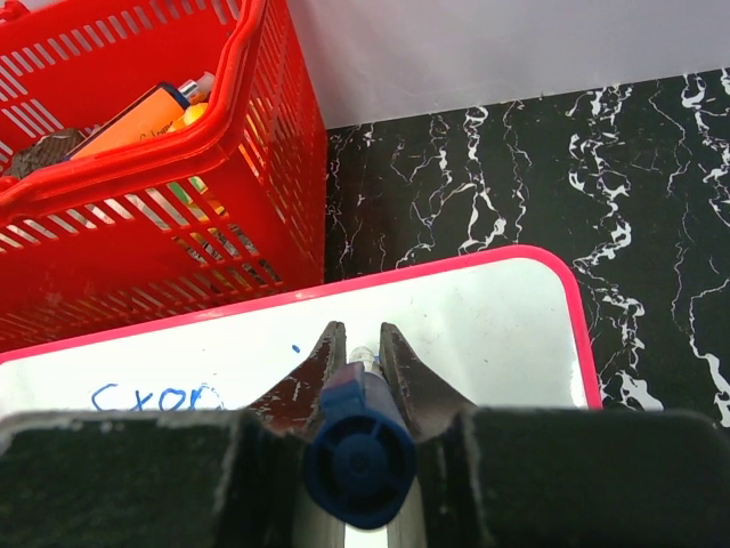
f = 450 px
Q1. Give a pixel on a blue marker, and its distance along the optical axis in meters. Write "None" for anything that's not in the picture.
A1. x=357, y=451, 0.07 meters

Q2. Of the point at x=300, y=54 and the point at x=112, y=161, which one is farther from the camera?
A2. The point at x=300, y=54 is more distant.

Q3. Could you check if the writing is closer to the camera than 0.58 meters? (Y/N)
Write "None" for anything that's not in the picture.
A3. Y.

